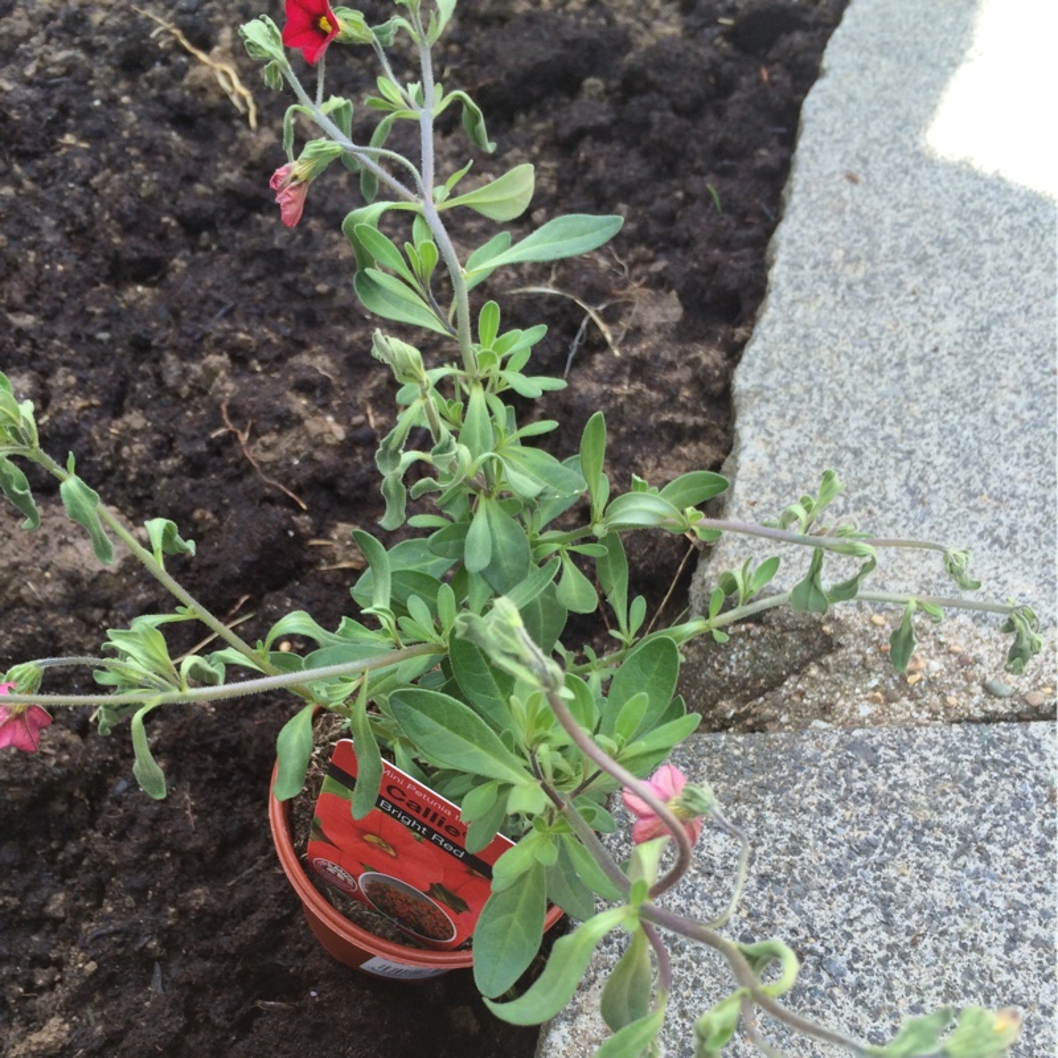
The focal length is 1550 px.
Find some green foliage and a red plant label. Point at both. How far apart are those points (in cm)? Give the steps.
Green foliage: at (509, 931), depth ≈ 49.0 cm
Red plant label: at (401, 854), depth ≈ 54.9 cm
Gap in the image plane ≈ 4.1 cm
Depth gap = 54.9 - 49.0 = 5.9 cm
Straight-line distance = √(gap in the image plane² + depth gap²) = √(4.1² + 5.9²) = 7.2 cm
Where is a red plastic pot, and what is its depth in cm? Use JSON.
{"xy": [353, 935], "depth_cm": 57.9}
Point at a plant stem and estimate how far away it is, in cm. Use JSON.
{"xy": [434, 214], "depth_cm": 52.3}
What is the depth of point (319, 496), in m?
0.752
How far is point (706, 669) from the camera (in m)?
0.689
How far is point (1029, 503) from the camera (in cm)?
72.0
